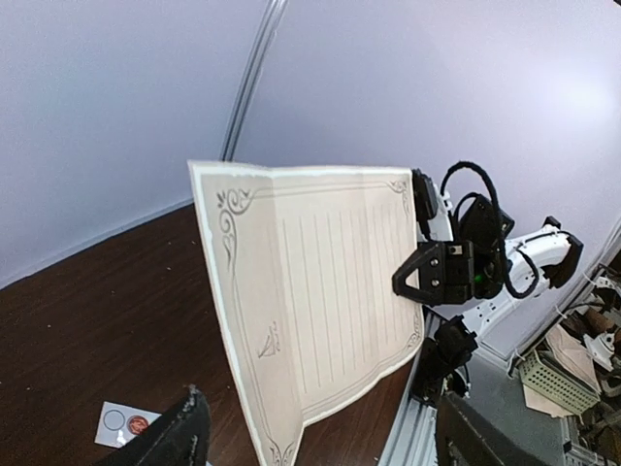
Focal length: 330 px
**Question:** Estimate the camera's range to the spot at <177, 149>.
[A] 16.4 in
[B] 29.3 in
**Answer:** B

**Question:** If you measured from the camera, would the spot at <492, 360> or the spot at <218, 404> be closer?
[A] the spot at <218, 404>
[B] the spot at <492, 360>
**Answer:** A

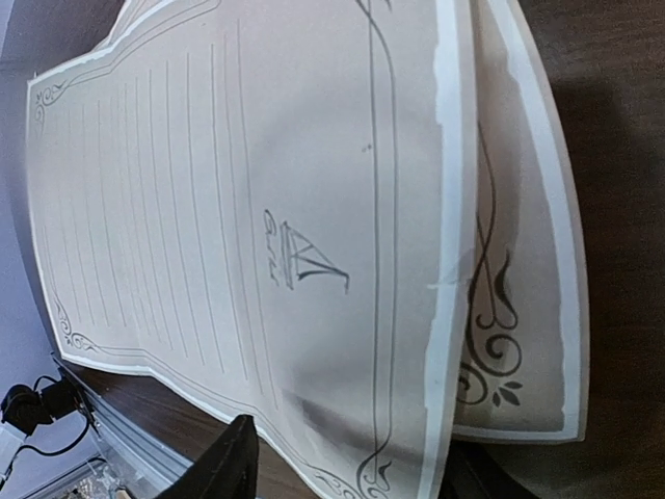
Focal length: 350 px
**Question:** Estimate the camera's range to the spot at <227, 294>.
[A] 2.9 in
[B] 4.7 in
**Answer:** B

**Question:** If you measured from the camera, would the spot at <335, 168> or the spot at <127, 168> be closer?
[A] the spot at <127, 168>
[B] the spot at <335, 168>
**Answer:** B

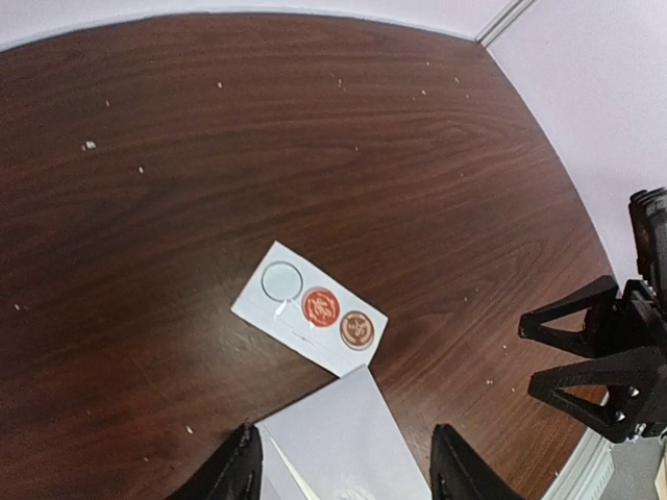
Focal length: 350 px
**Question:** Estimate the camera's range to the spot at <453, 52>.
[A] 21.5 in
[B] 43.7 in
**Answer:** A

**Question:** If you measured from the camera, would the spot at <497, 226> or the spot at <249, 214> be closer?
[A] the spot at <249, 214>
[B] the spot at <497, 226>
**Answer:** A

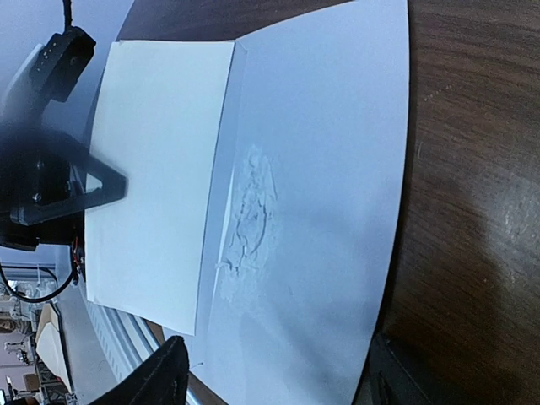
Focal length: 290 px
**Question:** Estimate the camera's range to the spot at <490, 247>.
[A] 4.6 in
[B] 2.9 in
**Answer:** B

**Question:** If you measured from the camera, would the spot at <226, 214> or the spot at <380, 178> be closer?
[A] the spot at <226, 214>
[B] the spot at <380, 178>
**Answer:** B

